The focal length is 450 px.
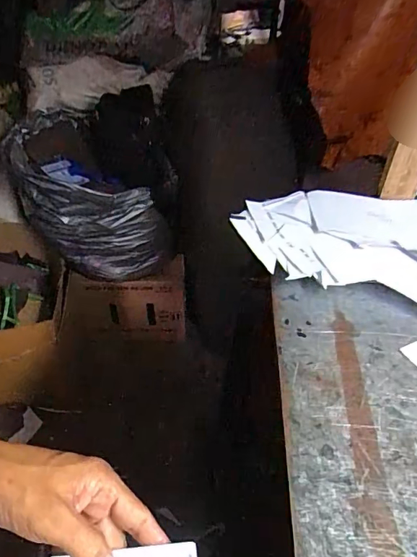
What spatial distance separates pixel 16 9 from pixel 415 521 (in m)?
1.458

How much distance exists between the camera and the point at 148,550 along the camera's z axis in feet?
0.911

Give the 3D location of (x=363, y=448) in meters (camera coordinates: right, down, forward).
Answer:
(0.101, 0.112, 0.302)

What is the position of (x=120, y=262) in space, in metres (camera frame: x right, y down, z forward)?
(-0.255, -0.043, 1.277)

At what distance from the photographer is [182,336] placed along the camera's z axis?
4.860 feet

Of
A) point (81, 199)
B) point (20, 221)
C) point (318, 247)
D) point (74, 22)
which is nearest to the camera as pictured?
point (318, 247)

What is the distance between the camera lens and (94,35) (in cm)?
126.6

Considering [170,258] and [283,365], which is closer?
[283,365]

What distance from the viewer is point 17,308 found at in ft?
4.458

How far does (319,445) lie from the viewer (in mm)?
300

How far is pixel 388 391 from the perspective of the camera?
339mm

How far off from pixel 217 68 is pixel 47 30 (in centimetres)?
48.8

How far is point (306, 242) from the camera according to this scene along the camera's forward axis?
442 mm

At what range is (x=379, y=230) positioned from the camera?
0.468 meters

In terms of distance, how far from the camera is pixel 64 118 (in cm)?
134.2

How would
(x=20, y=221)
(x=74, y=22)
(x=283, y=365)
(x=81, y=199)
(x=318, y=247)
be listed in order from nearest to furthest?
1. (x=283, y=365)
2. (x=318, y=247)
3. (x=81, y=199)
4. (x=74, y=22)
5. (x=20, y=221)

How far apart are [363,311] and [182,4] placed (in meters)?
1.181

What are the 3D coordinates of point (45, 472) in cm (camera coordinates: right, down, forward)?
(-10.3, 12.3, 26.5)

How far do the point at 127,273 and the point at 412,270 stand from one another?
994 mm

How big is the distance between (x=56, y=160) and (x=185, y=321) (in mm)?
634

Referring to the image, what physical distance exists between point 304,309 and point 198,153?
1056 mm

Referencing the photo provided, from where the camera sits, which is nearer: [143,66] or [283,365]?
[283,365]
